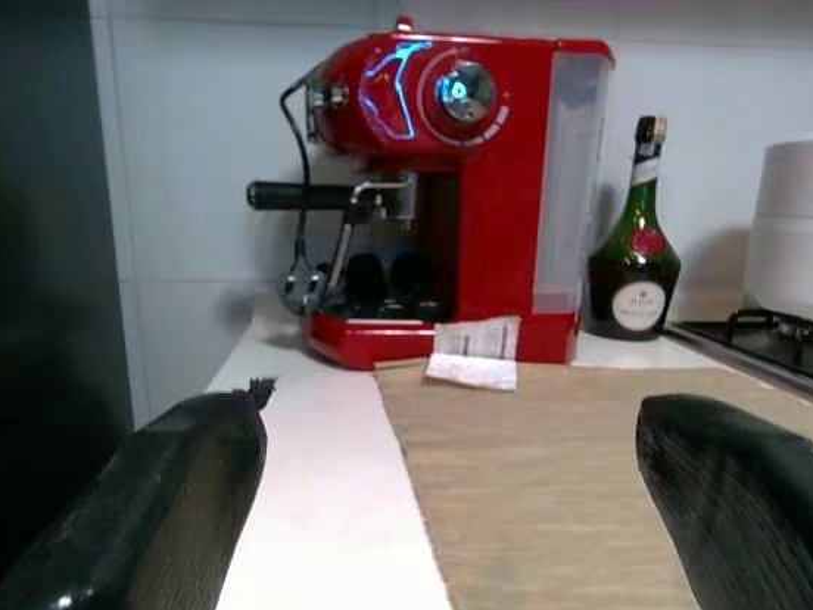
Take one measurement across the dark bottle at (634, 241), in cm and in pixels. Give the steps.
Actual size ≈ 23.3 cm
Endpoints: (631, 339), (638, 121)
Apparent size = √((638 - 631)² + (339 - 121)²) = 218 px
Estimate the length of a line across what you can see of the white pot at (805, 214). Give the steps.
Actual size ≈ 16.6 cm
Endpoints: (805, 139), (805, 317)
Apparent size = 317 - 139 = 178 px
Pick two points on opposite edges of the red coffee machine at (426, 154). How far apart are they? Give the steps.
Actual size ≈ 25.6 cm
Endpoints: (403, 359), (441, 34)
Apparent size = √((441 - 403)² + (359 - 34)²) = 327 px
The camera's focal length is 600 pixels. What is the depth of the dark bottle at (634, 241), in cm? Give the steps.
Distance = focal length · actual size / apparent size = 600 · 23.3 / 218 = 64.1 cm
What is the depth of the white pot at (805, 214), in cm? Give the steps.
Distance = focal length · actual size / apparent size = 600 · 16.6 / 178 = 56.0 cm
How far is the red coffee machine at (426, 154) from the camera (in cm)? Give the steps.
Distance = focal length · actual size / apparent size = 600 · 25.6 / 327 = 47.0 cm
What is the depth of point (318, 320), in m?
0.54
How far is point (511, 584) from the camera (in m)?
0.23
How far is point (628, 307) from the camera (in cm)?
64.3
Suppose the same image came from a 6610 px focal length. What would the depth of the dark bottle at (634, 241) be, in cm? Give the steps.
Distance = focal length · actual size / apparent size = 6610 · 23.3 / 218 = 706.5 cm
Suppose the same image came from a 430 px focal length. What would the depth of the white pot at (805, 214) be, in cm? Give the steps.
Distance = focal length · actual size / apparent size = 430 · 16.6 / 178 = 40.1 cm
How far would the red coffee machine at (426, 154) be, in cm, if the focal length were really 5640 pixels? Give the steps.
Distance = focal length · actual size / apparent size = 5640 · 25.6 / 327 = 441.5 cm
